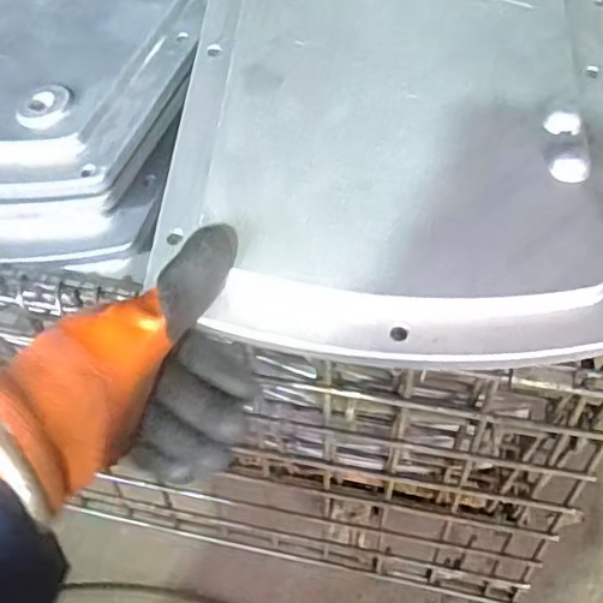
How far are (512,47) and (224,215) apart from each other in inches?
8.89

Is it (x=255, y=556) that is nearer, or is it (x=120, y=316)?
(x=120, y=316)

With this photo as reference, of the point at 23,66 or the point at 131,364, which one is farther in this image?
the point at 23,66

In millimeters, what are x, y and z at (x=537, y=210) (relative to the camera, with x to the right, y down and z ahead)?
(131, -50, 383)

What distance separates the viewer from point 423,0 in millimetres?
477

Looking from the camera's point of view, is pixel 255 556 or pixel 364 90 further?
pixel 255 556

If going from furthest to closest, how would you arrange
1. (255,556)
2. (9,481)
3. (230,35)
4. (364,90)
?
(255,556) > (230,35) > (364,90) > (9,481)

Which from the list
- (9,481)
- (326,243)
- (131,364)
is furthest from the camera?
(326,243)

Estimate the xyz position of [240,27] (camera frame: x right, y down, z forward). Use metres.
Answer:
(-0.040, -0.181, 0.459)

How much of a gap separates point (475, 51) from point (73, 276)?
31.9cm

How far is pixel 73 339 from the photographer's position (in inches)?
12.97

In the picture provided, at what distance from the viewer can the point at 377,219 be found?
37.9 cm

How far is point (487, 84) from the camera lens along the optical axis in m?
0.427

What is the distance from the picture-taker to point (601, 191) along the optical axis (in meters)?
0.395

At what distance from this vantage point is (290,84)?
42.6 centimetres

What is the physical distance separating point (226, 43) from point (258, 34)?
0.91 inches

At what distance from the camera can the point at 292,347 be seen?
1.216ft

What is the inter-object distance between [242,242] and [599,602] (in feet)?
2.415

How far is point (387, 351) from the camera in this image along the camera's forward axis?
0.366 m

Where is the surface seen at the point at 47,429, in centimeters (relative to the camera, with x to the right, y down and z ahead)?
(-11.2, 5.6, 31.6)

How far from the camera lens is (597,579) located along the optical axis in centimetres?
86.7

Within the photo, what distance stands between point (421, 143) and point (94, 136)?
0.671 feet

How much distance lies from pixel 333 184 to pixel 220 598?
672 mm
